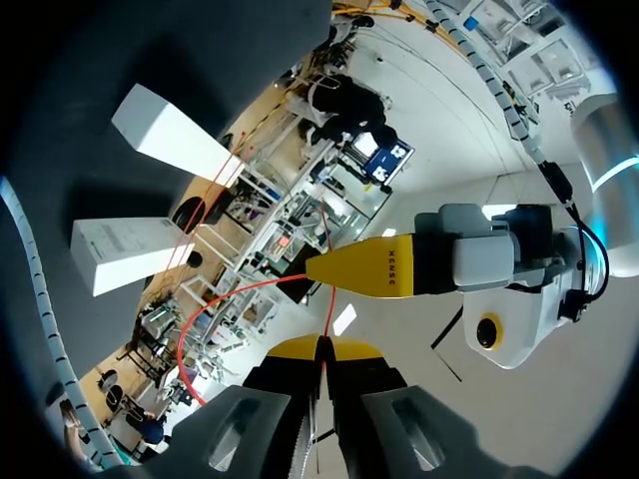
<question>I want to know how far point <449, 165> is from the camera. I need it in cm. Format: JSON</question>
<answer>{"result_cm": 292.4}</answer>
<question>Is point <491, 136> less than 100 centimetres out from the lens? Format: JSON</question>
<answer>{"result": false}</answer>
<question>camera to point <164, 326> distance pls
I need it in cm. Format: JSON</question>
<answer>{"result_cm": 183.2}</answer>
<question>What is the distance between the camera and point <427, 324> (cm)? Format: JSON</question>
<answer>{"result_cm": 192.8}</answer>
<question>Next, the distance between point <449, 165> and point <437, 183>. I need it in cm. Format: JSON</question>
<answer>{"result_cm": 83.7}</answer>
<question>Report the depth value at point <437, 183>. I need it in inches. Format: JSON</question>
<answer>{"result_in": 147.0}</answer>
